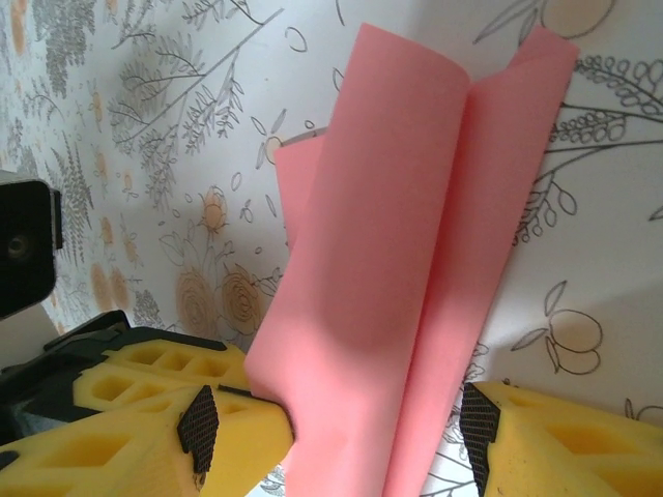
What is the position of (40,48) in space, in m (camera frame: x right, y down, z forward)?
(-0.219, -0.149, 0.299)

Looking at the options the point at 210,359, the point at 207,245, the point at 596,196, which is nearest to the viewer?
the point at 596,196

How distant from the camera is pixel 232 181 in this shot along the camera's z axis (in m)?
0.154

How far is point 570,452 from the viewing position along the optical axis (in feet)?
0.201

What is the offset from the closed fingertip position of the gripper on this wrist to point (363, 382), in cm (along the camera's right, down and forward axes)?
(0.6, -0.3, 0.6)

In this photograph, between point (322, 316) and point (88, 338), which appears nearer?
point (322, 316)

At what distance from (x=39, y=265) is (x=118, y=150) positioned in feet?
0.375

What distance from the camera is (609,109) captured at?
70mm

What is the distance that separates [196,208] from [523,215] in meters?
0.137

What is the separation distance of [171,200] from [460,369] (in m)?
0.153

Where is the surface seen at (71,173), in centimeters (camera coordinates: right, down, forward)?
(-19.5, -5.6, 29.8)

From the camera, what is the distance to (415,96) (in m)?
0.082

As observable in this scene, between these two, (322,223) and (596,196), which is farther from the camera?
(322,223)

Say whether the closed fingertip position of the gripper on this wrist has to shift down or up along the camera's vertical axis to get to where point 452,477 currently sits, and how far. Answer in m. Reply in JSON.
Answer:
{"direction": "down", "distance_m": 0.025}

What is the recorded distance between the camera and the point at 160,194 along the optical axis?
200 millimetres

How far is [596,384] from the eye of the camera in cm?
7.9

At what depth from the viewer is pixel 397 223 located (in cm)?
8.9

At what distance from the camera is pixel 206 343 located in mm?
147

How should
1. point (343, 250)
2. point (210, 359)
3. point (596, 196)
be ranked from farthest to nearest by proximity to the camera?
point (210, 359), point (343, 250), point (596, 196)

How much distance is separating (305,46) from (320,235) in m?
0.059

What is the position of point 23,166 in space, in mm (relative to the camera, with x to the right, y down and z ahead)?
(-322, -85, 413)

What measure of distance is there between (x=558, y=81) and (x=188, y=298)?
17.6 cm

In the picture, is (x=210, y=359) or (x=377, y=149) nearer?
(x=377, y=149)

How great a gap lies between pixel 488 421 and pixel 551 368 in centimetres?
1.8

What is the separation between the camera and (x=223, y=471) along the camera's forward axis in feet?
0.349

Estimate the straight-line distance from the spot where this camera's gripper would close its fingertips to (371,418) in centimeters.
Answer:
1.2

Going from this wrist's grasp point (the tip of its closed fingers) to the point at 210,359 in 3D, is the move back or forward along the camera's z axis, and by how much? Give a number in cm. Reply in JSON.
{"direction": "forward", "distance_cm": 4.5}
